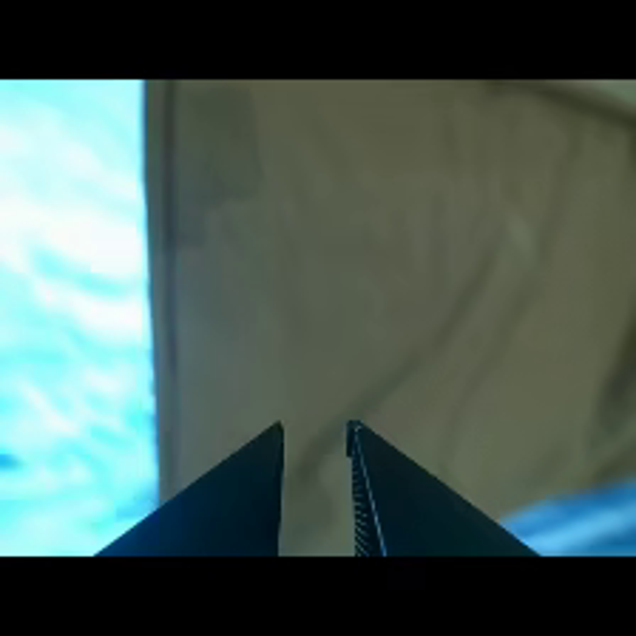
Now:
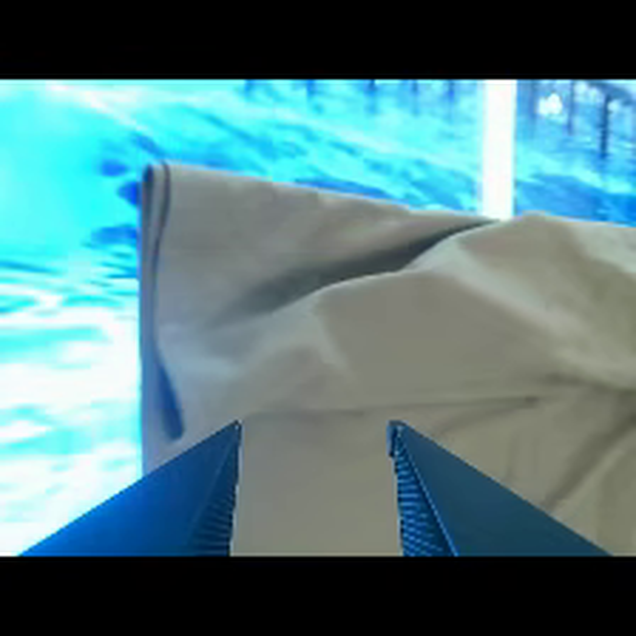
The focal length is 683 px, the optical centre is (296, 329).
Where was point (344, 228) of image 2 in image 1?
out of view
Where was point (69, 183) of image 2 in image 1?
out of view
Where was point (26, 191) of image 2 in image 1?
out of view
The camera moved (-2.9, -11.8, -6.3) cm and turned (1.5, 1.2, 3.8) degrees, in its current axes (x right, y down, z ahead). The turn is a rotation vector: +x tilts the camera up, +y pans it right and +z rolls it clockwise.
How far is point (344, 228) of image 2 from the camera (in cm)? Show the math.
In image 1: out of view, so can't triangulate
Depth ≈ 40.2 cm
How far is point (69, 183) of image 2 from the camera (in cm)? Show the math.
In image 1: out of view, so can't triangulate
Depth ≈ 34.2 cm
